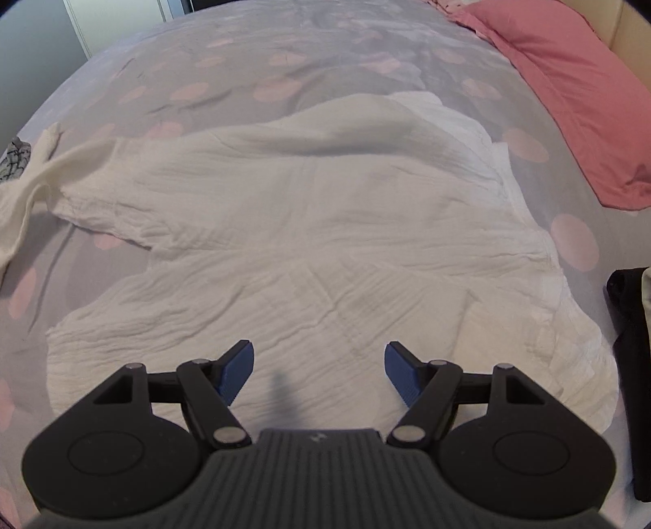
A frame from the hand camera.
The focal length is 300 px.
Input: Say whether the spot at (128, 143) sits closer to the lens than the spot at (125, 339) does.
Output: no
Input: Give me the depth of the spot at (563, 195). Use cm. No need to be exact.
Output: 27 cm
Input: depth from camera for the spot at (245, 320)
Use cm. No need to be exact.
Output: 22 cm
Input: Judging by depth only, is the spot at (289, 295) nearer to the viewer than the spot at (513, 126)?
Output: yes
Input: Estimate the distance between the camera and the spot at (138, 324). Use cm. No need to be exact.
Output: 21 cm
